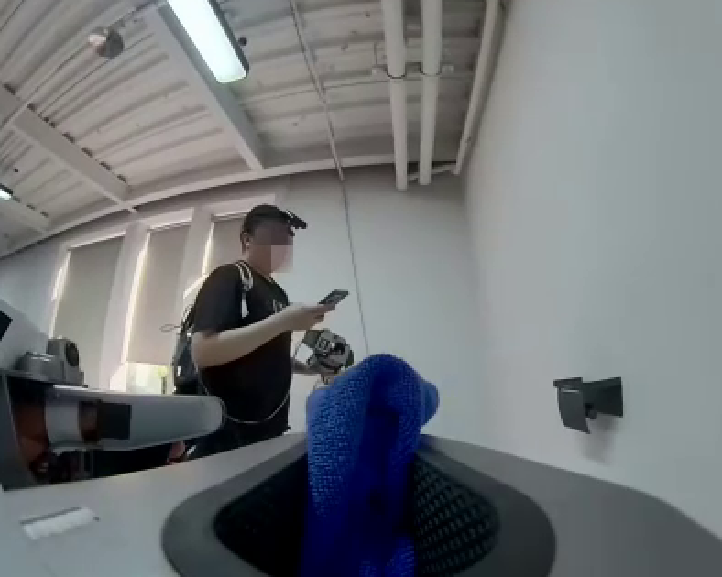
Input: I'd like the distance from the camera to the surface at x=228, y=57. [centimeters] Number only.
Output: 117
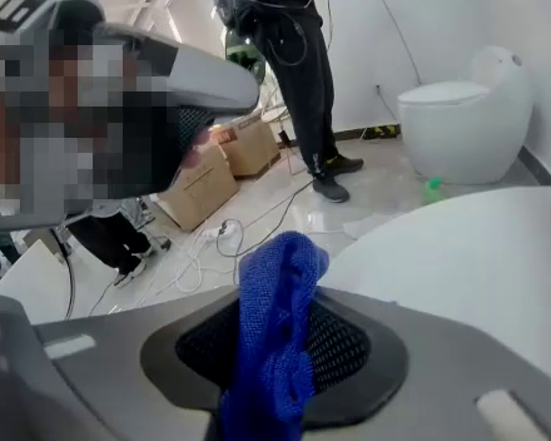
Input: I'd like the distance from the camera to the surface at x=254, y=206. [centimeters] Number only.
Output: 132
